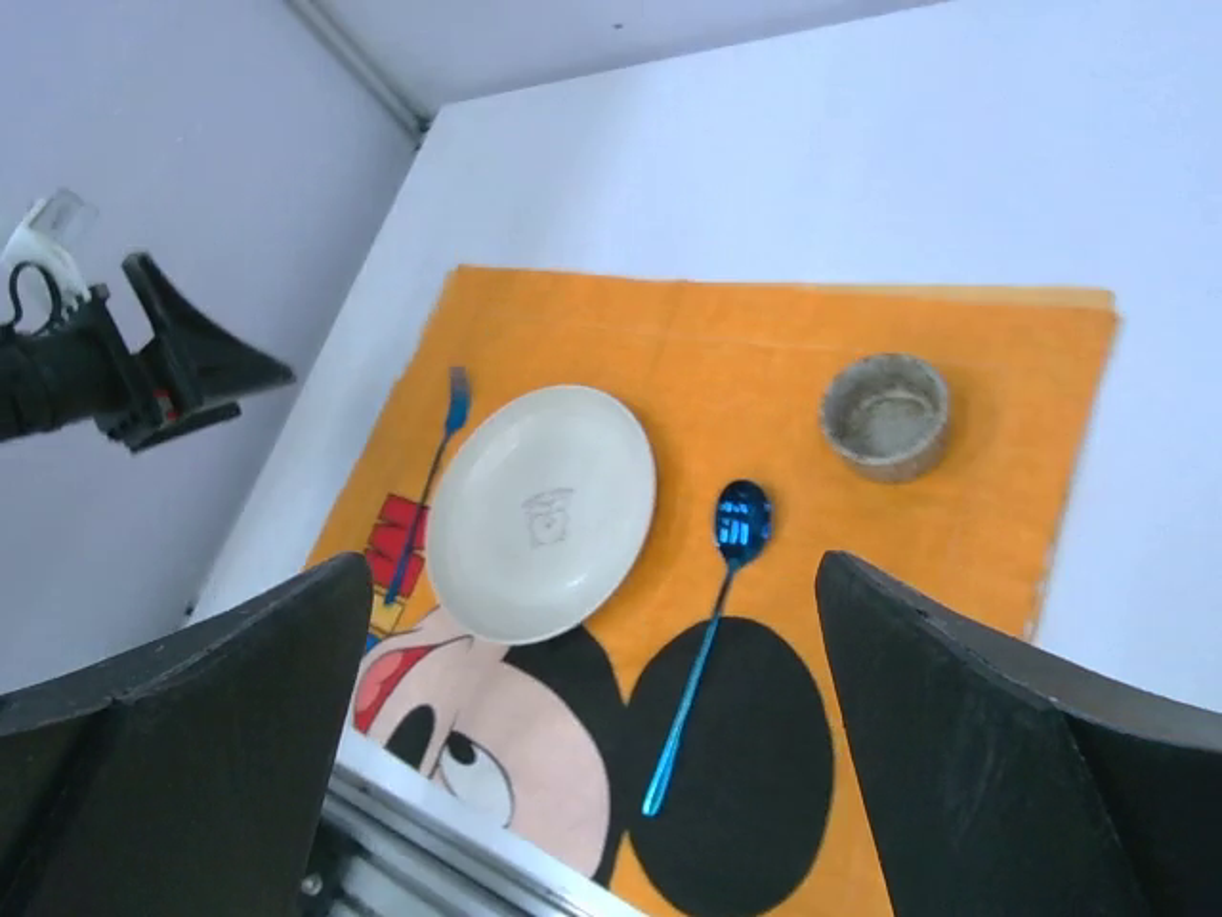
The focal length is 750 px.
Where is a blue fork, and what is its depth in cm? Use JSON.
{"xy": [461, 386], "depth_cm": 67.0}
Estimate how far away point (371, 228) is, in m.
0.936
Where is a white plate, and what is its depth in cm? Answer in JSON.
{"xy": [541, 514], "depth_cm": 56.3}
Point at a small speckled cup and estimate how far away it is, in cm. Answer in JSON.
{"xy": [884, 411], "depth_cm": 46.2}
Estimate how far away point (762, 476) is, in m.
0.488
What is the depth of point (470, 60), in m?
0.837
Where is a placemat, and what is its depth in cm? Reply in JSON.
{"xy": [545, 734], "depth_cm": 48.9}
